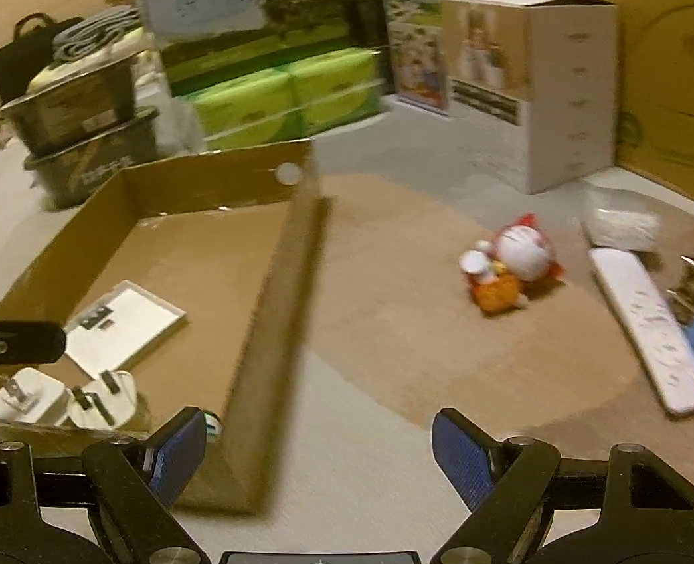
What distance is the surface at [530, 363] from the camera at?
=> 28.6 centimeters
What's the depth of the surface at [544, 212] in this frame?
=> 42.0 centimeters
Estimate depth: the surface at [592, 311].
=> 31.3 centimeters
